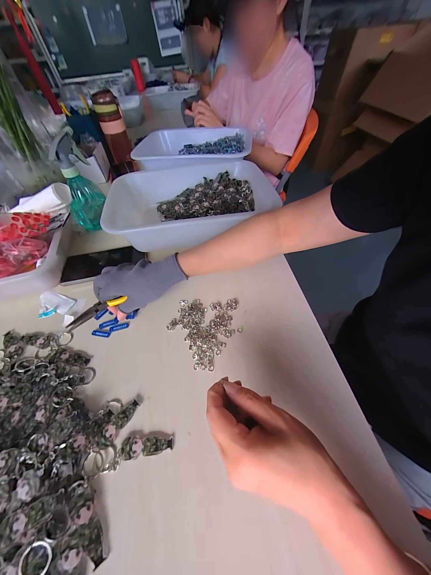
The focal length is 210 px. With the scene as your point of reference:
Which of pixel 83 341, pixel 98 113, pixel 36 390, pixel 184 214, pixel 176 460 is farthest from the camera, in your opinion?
pixel 98 113

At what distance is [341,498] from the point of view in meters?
0.14

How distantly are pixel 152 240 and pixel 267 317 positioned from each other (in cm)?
24.7

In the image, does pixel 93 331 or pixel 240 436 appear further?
pixel 93 331

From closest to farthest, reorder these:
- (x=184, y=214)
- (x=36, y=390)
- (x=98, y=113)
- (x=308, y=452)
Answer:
(x=308, y=452) → (x=36, y=390) → (x=184, y=214) → (x=98, y=113)

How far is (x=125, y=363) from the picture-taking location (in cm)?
30.1

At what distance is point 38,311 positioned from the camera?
0.37 m

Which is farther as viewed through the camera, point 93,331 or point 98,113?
point 98,113

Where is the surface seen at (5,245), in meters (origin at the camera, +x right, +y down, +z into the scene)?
(-0.342, -0.069, 0.335)

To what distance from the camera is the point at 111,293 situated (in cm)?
30.6

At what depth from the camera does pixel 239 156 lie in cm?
52.8

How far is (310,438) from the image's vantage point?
0.538 ft

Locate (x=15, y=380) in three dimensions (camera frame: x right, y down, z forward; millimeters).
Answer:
(-276, 129, 284)

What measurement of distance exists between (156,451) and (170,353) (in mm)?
114

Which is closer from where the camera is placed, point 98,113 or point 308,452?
point 308,452

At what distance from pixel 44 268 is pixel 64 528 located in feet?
1.16

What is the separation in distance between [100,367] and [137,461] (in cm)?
13.3

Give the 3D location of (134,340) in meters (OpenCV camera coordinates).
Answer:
(-0.128, 0.083, 0.323)

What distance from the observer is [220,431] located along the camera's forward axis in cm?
16.4

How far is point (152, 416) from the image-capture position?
10.14 inches

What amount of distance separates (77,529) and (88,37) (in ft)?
8.12

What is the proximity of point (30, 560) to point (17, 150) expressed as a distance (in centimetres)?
67.4

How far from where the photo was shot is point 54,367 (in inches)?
11.54
